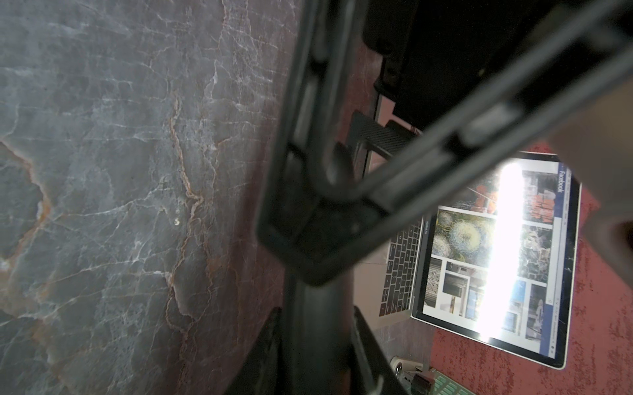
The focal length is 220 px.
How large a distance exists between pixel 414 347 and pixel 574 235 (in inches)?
12.49

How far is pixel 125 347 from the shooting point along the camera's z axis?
0.13 metres

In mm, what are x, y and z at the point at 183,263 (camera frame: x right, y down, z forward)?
(-85, 44, 147)

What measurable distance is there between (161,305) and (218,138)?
0.11m

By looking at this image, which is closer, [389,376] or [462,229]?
[389,376]

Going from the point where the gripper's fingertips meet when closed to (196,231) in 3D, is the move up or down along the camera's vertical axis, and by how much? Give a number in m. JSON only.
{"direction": "up", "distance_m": 0.026}

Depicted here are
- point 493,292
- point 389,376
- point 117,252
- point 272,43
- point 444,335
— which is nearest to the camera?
point 389,376

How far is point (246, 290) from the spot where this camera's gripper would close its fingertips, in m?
0.10

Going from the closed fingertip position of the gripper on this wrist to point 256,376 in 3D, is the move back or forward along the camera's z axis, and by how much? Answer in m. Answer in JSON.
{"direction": "back", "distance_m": 0.034}

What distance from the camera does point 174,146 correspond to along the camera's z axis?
0.453 feet

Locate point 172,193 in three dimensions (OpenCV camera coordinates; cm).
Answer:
(-8.8, 0.0, 13.9)

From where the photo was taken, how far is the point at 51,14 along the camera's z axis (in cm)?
10.1

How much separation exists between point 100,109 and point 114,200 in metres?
0.04

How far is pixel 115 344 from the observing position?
0.12 m

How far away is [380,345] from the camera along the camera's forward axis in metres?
0.35

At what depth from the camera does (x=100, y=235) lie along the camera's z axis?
0.12m

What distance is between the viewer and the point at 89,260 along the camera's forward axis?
0.379 ft

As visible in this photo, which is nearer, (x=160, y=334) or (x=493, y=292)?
(x=160, y=334)

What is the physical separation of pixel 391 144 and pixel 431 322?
381 mm

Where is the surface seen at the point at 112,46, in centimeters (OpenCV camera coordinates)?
(-10.5, -7.2, 11.6)

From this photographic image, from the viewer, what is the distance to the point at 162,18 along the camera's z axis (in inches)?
5.09

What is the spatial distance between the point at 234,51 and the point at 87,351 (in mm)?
189

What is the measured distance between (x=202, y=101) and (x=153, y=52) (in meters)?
0.03

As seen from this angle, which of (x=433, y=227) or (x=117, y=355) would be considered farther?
(x=433, y=227)

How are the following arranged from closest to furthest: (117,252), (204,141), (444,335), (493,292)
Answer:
(117,252) → (204,141) → (493,292) → (444,335)

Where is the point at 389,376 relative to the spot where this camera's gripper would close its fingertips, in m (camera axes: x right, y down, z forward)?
(0.021, -0.003, -0.033)

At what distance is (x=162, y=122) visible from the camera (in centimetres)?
13.3
